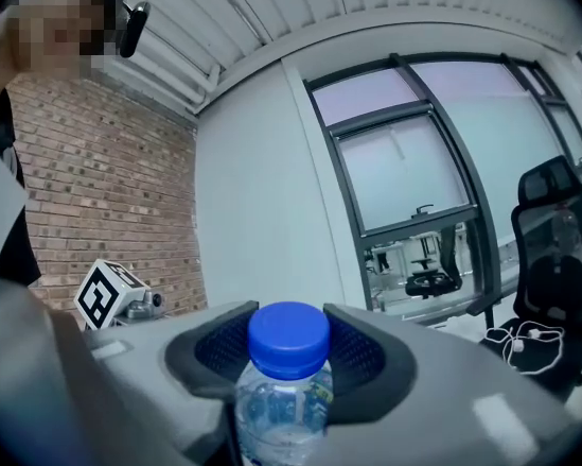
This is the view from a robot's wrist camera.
(1) I want to know how far point (366, 223) is from the camera.
Solution: 101.9 centimeters
(2) If I'm looking through this camera, how far away is point (417, 228)?
Solution: 85.6 centimeters
(3) what is distance of point (318, 78) to the camera
Solution: 114.0 centimeters
(4) i need the depth for point (316, 134)
Solution: 84.6 centimeters
(5) Work out how far point (430, 307) is from the camera's viewpoint.
Solution: 87.7 centimeters
